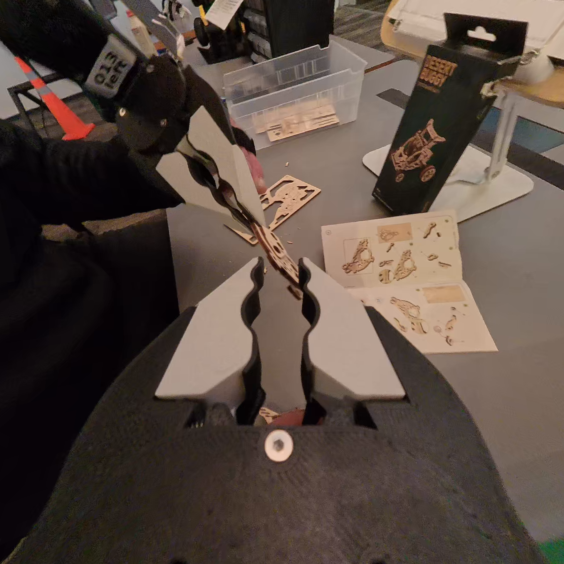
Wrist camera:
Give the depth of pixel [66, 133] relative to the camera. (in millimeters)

2798 mm

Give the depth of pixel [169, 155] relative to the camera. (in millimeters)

195 mm

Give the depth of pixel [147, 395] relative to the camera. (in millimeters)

62 mm

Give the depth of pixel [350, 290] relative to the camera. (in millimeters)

310 mm

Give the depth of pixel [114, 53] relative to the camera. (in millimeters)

165 mm

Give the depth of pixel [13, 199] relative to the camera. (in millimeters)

271 mm

